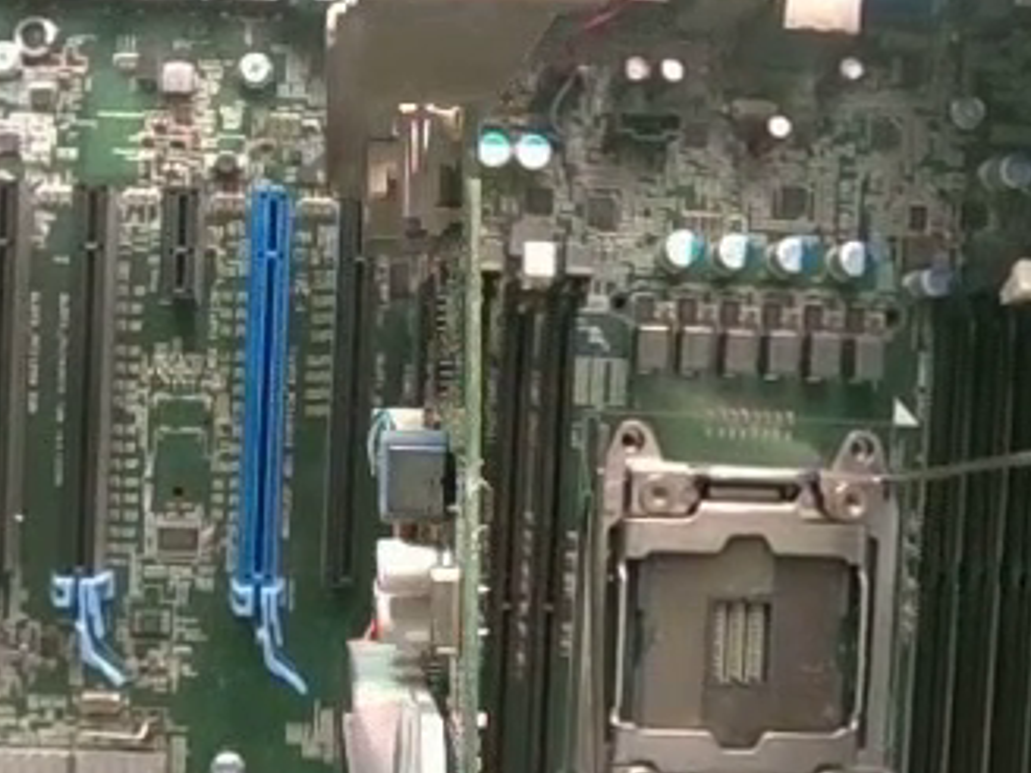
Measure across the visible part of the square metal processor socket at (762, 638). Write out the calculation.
Physical size ≈ 7.5 cm
Edges: (592, 633), (891, 642)
Apparent size = √((891 − 592)² + (642 − 633)²) = 299 px
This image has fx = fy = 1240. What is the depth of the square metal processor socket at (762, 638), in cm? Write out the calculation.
Depth = focal length × physical size / apparent size = 1240 × 7.5 / 299 = 31.1 cm
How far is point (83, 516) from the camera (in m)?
0.283
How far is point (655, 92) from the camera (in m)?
0.289
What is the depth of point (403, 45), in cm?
12.6
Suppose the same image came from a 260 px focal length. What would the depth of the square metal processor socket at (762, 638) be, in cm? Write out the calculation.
Depth = focal length × physical size / apparent size = 260 × 7.5 / 299 = 6.5 cm
